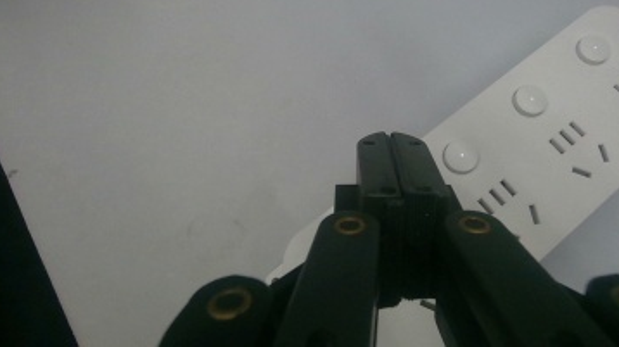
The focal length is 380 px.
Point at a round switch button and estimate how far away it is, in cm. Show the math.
Location: (529, 97)
Endpoints: (518, 89), (541, 112)
Span in pixels = √((541 − 518)² + (112 − 89)²) = 33 px
Real span ≈ 1.4 cm
Distance from the camera = focal length × real span / span in pixels = 380 × 1.4 / 33 = 16.1 cm
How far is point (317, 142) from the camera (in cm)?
19.9
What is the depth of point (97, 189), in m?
0.193
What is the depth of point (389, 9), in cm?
22.8
